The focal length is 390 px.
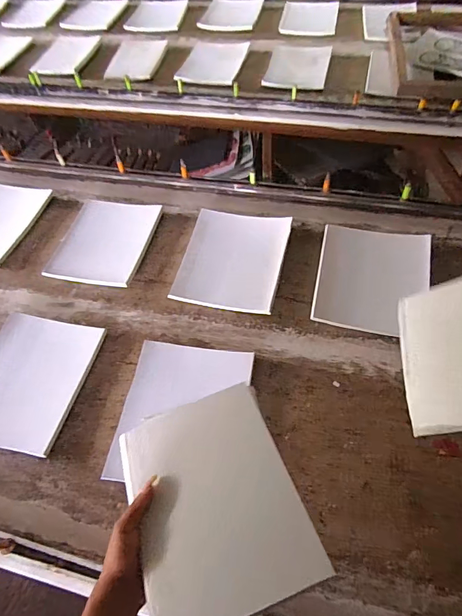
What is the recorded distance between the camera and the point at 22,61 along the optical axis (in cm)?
141.3

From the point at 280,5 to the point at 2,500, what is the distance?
1.82 metres

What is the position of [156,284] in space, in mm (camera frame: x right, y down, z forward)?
(-171, -55, 902)

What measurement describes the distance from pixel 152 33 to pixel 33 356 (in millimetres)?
1367

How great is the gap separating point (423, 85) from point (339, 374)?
0.94 meters

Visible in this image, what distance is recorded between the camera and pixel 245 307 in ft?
2.71

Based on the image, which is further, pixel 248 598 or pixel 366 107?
pixel 366 107

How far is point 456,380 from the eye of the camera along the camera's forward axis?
0.54 metres

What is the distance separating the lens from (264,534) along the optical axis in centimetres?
47.6

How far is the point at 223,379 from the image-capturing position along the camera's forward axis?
0.73 meters

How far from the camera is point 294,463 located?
2.197 feet

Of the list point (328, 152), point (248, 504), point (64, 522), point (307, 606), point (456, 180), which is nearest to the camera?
point (248, 504)

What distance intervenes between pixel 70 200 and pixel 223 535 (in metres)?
0.91

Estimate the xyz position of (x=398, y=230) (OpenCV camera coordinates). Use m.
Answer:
(0.415, -0.192, 0.973)

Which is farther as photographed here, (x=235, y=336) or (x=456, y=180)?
(x=456, y=180)

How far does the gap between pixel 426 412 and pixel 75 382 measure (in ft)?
2.03

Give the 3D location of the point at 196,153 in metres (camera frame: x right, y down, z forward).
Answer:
(-0.172, -0.781, 1.981)

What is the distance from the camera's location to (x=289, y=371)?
76.0cm

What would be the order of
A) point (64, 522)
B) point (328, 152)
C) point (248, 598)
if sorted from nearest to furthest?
point (248, 598)
point (64, 522)
point (328, 152)

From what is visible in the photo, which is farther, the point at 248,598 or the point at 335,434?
the point at 335,434

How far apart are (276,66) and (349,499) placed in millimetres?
1311

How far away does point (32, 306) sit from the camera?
0.89 meters

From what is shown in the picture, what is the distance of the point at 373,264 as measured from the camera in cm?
84.9
